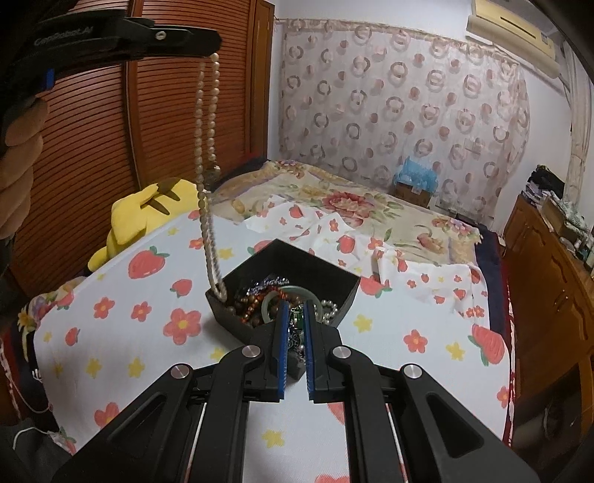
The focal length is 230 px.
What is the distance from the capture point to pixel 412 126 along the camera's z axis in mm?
1500

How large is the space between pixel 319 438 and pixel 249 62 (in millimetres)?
1461

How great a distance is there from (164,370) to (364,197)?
1.206 meters

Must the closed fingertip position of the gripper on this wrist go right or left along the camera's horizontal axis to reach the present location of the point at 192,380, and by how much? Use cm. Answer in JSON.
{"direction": "left", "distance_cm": 3.6}

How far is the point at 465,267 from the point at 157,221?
1.107 metres

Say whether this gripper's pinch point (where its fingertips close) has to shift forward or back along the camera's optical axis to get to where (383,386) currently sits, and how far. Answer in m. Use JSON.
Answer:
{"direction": "back", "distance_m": 0.064}

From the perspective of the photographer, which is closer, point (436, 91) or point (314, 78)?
point (436, 91)

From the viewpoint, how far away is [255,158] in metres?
1.333

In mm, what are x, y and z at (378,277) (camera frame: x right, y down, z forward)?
(261, 84, 685)

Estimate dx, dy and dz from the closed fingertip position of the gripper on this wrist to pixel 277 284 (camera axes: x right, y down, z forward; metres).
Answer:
(-0.024, 0.008, 0.168)

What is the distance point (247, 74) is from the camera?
96.7cm

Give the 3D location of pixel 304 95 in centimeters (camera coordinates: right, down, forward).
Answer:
(7.8, -143.5, 176.2)

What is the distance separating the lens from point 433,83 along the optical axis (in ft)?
3.905

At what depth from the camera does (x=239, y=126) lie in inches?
44.65

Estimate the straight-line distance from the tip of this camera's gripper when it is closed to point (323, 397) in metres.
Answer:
0.065

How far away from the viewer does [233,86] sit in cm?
94.7

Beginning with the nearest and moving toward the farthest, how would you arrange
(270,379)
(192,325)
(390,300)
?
(270,379)
(192,325)
(390,300)

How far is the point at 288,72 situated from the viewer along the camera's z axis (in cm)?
167.7

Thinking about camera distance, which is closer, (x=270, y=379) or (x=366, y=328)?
(x=270, y=379)

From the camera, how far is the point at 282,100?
1.880m

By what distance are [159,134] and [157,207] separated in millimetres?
372

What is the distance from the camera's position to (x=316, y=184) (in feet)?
4.208

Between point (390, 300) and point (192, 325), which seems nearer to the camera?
point (192, 325)

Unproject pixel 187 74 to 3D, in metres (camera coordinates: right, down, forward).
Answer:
(-0.471, -0.763, 0.689)

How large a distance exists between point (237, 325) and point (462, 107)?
2054 mm

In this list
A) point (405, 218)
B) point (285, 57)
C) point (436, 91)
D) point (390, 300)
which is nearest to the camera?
point (390, 300)

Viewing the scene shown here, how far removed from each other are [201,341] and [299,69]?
2.250m
